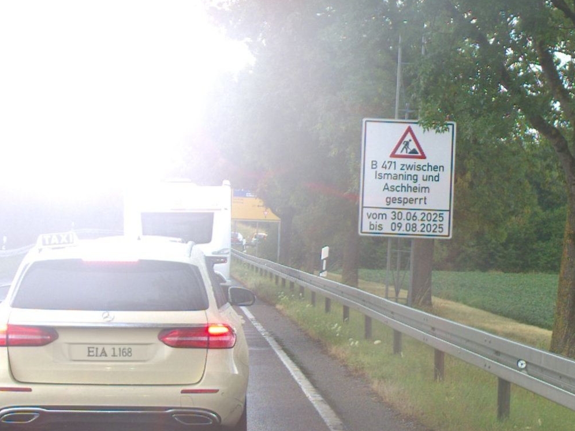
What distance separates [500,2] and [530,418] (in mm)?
9293

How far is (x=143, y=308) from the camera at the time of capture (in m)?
12.4

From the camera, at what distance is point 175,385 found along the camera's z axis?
40.8 feet

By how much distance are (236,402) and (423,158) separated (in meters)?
30.3

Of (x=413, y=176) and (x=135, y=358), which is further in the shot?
(x=413, y=176)

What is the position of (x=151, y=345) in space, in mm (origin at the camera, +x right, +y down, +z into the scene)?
(-861, 818, 12480)

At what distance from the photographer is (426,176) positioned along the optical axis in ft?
139

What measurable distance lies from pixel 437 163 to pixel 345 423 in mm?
26711

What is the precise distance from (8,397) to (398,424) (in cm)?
476

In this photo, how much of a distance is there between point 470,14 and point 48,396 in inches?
701

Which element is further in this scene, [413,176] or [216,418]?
[413,176]

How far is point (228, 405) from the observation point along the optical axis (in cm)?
1243

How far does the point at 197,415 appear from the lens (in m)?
12.3

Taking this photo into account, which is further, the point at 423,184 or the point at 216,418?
the point at 423,184

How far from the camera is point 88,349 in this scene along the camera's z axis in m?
12.4

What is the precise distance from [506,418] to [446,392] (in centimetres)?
244

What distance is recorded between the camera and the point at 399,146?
42.4 meters

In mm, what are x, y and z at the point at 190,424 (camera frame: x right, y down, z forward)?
(-605, 1305, 12360)

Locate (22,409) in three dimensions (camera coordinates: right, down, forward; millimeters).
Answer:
(-1655, 1208, 12315)

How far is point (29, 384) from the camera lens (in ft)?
40.7

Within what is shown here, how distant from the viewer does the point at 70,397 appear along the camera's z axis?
485 inches
